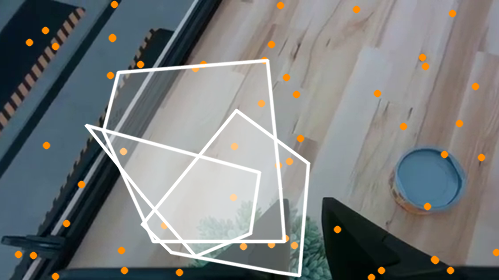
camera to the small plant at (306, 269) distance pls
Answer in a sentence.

The estimated depth of the small plant at (306, 269) from the camera is 7.4 inches.

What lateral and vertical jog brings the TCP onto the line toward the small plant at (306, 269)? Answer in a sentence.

Centering the claw on the small plant at (306, 269) means moving it 0.3 inches to the right and 3.0 inches down.

